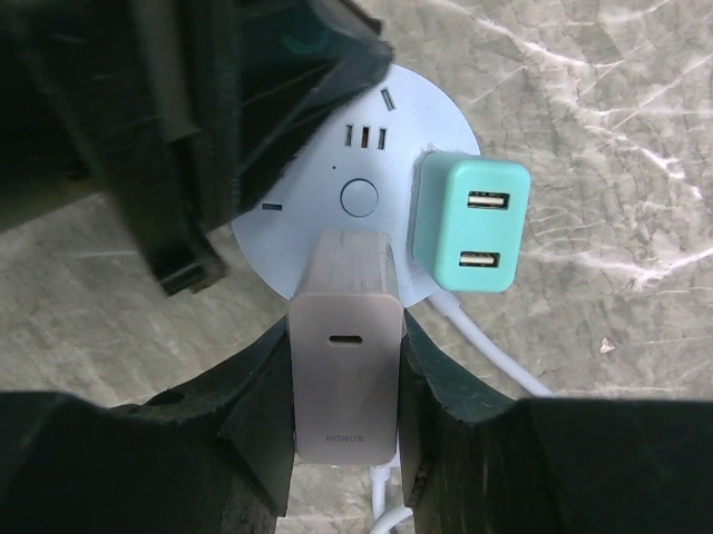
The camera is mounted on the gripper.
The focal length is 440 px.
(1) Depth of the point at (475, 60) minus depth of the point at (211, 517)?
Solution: approximately 10 centimeters
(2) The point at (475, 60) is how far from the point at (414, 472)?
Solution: approximately 15 centimeters
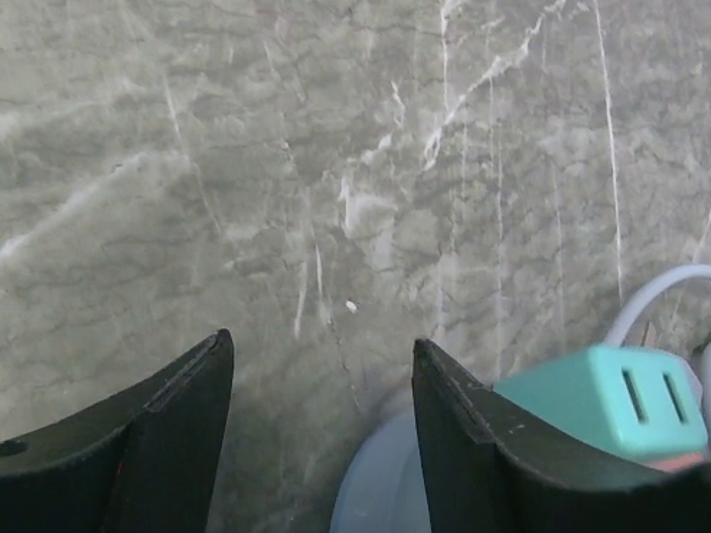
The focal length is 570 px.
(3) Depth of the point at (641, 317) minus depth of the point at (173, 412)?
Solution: approximately 17 centimeters
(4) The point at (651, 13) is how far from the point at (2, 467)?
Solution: approximately 40 centimeters
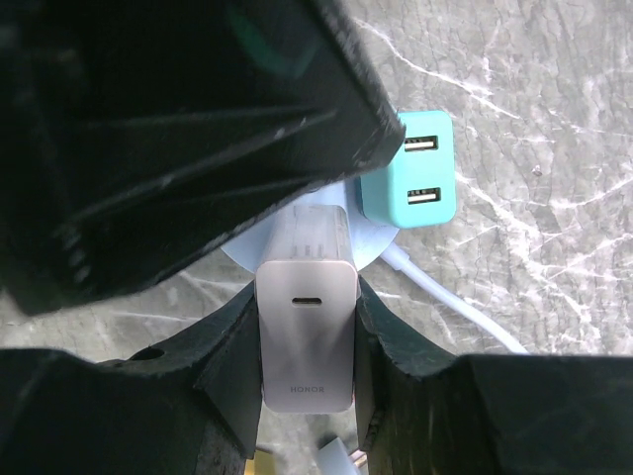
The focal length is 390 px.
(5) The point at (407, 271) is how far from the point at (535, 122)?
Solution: approximately 11 centimeters
